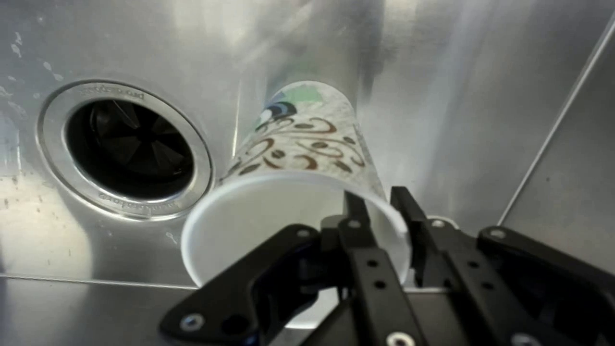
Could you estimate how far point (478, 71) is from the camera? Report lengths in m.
0.205m.
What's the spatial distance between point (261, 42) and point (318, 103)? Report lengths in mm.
51mm.
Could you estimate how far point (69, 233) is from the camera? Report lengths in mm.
297mm.
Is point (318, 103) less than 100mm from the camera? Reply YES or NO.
NO.
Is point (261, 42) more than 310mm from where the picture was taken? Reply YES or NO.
NO.
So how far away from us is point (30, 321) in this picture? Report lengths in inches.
12.4in.
